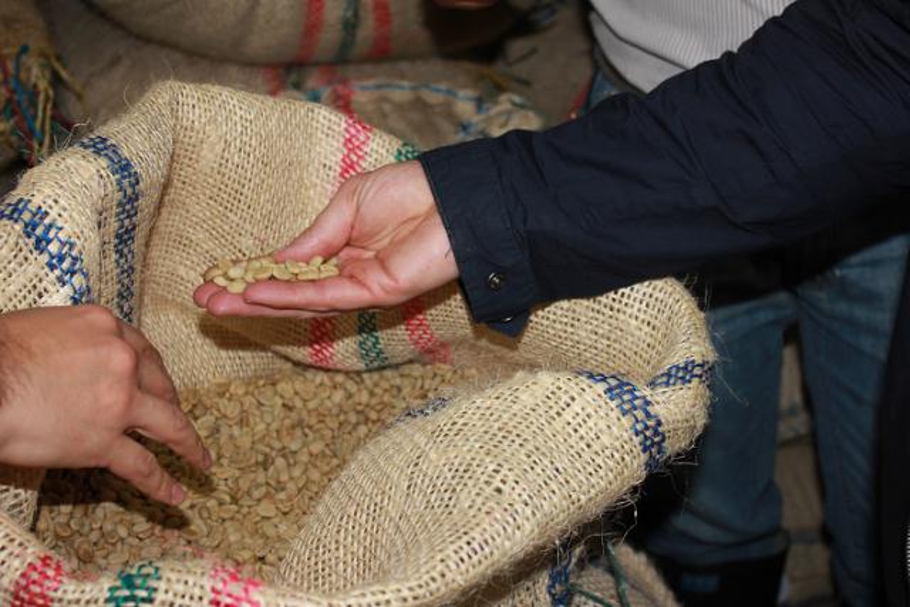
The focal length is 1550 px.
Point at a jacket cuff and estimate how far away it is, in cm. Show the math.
Pixel: (482, 233)
Edge pixels: (452, 147), (515, 333)
Size in pixels = sqrt((515 - 452)^2 + (333 - 147)^2) = 196 px
Real size ≈ 14.5 cm
Distance from the camera = focal length * real size / size in pixels = 1550 * 14.5 / 196 = 114.7 cm
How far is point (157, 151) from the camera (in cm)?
116.8
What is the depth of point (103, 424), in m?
1.007
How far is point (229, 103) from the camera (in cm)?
122.8
